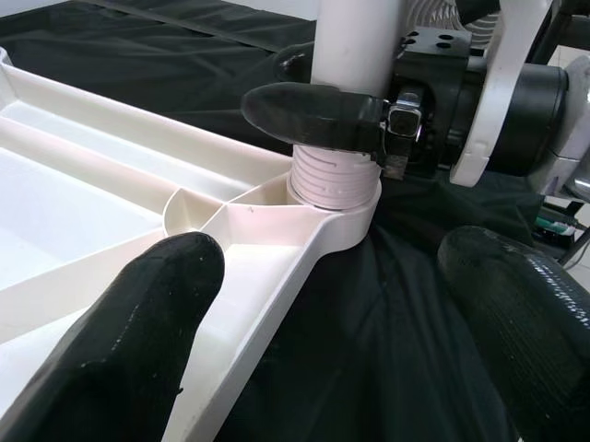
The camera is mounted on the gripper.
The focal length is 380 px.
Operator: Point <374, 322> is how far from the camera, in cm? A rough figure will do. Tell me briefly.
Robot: The depth is 20 cm.
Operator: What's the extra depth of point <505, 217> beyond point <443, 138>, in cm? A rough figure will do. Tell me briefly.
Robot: Estimated 10 cm.
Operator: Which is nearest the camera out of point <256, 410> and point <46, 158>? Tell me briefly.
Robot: Point <256, 410> is closer to the camera.
